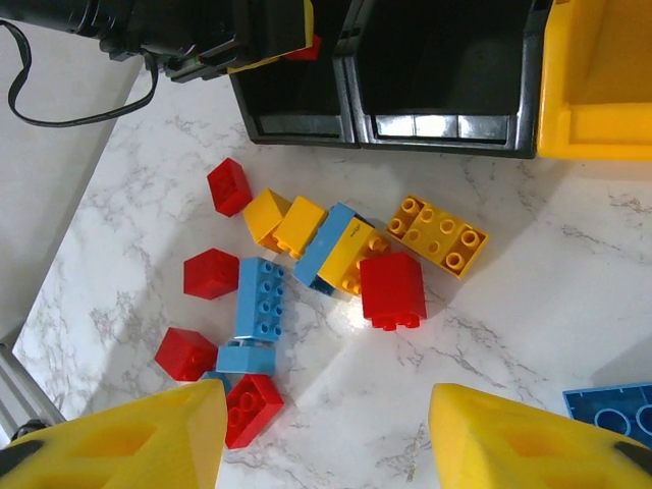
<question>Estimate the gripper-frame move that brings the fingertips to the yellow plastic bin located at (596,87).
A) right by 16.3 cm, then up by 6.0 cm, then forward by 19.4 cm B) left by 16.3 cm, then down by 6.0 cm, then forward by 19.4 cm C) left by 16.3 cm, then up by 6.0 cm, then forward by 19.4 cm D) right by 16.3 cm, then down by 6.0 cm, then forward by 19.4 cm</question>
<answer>A</answer>
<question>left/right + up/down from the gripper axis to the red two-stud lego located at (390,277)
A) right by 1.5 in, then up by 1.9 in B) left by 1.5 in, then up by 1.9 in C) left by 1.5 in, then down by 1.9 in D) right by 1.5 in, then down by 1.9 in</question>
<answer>D</answer>
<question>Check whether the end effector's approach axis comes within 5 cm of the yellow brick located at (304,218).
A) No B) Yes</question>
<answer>B</answer>
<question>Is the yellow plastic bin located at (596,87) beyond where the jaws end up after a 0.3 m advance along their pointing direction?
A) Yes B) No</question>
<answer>B</answer>
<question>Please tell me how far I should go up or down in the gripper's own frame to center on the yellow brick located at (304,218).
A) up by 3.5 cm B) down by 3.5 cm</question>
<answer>B</answer>
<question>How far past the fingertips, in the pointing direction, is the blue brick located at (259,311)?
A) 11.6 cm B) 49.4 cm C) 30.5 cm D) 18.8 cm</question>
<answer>D</answer>
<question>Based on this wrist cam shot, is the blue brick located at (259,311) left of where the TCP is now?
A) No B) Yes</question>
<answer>B</answer>
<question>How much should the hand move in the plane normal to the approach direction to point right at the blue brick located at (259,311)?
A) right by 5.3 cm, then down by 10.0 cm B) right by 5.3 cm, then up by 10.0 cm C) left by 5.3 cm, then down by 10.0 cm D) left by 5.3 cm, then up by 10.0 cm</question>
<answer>C</answer>
